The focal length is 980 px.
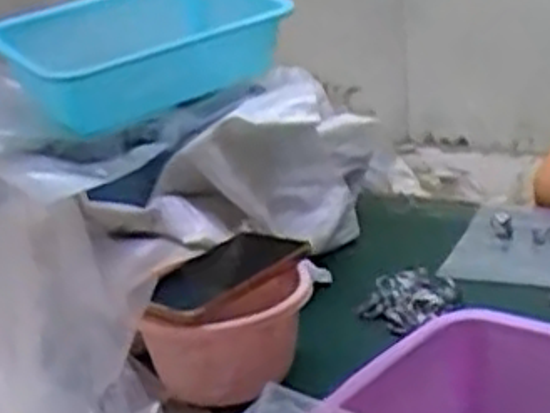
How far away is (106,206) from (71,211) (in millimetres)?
29

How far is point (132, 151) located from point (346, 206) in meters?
0.260

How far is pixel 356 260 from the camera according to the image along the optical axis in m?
1.001

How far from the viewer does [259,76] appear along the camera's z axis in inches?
37.76

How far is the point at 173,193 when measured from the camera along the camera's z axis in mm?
867

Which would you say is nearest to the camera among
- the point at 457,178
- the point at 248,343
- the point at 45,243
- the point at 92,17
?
the point at 248,343

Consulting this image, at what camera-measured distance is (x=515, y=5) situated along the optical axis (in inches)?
72.80

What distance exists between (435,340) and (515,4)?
1.298 m

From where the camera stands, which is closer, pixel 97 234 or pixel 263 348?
pixel 263 348

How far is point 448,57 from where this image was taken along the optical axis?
192.7 cm

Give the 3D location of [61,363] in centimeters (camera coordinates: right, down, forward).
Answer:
(-15.8, 11.6, 73.1)

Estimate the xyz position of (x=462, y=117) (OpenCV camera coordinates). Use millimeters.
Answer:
(379, -179, 1981)

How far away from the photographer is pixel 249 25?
2.920 ft

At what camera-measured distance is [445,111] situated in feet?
6.504

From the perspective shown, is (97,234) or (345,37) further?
(345,37)

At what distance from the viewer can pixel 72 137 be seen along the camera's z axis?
2.914 feet

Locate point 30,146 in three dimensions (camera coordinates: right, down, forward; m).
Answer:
(-0.216, -0.053, 0.873)

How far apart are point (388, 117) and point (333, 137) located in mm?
1094

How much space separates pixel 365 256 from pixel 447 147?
3.441 feet

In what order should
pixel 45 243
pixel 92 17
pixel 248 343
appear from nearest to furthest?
pixel 248 343
pixel 45 243
pixel 92 17

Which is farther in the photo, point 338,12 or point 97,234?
point 338,12

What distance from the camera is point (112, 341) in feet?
2.415

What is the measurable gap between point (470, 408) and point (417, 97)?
1.376 metres
